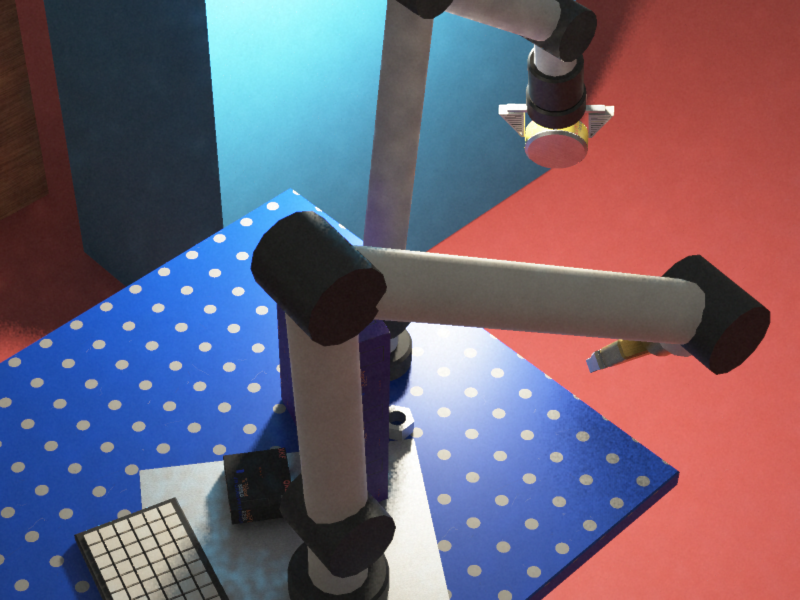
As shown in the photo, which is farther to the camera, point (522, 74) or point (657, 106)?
point (657, 106)

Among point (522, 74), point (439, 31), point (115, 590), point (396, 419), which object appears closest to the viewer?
point (115, 590)

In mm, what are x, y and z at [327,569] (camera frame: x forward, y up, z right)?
(1912, -305, -82)

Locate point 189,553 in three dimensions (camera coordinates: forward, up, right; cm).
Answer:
(200.3, -30.0, -24.9)

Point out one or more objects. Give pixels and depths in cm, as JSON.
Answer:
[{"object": "can", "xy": [556, 145], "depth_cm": 226.9}]

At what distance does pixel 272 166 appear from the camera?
2852 millimetres

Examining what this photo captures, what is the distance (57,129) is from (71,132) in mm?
527

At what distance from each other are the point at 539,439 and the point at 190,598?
495 millimetres

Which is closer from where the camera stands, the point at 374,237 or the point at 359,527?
the point at 359,527

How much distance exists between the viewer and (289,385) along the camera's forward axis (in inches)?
84.16

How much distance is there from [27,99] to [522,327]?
1834 mm

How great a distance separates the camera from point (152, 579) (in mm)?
1976

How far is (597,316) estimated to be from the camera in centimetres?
172.7

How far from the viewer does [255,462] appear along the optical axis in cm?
208.9

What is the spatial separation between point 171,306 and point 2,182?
1.162m

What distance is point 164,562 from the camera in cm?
199.3

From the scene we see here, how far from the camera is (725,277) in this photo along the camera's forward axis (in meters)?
1.816

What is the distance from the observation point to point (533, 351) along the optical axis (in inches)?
124.99
